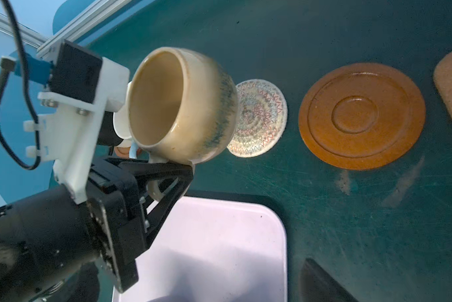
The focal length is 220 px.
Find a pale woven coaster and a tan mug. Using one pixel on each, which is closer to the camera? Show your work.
Pale woven coaster: pixel (258, 118), depth ≈ 31.1 cm
Tan mug: pixel (184, 100), depth ≈ 16.4 cm
Compare the depths: 16.4 < 31.1
Closer to the camera: tan mug
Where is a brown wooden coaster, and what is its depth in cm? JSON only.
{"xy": [360, 115], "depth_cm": 24.0}
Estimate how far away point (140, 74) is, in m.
0.209
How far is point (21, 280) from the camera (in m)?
0.119
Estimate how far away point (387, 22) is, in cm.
24.5
